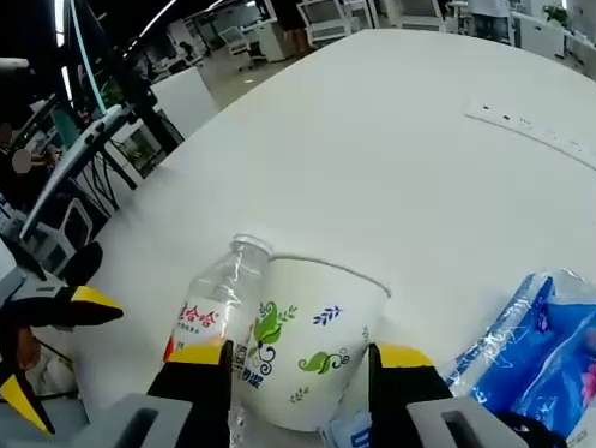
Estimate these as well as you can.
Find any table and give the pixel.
(x=477, y=72)
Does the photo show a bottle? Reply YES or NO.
YES
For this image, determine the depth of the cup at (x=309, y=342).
10 cm
